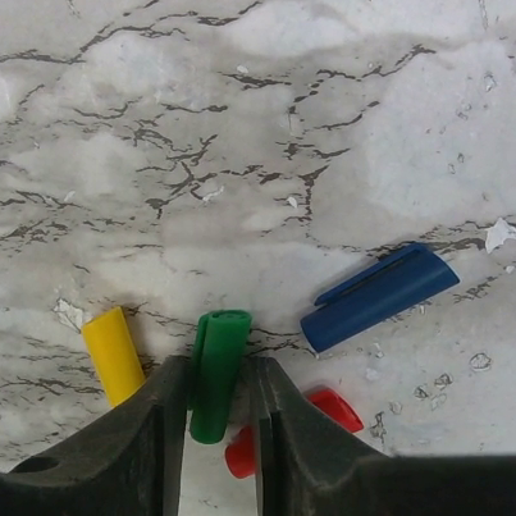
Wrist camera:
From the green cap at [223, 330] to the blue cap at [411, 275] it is two inches.
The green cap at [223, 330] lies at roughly five inches from the camera.
